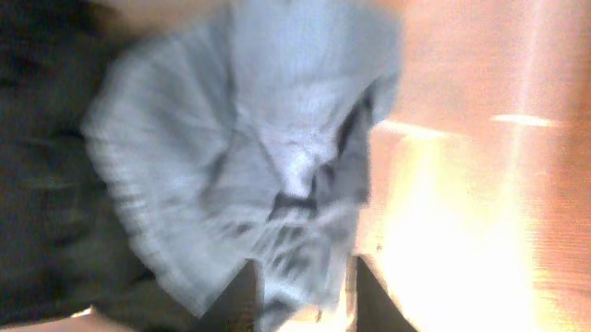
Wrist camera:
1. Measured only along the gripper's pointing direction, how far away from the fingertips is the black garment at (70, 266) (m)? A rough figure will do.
roughly 0.08 meters
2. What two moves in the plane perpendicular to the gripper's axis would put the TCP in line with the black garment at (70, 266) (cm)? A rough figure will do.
15 centimeters left and 8 centimeters down
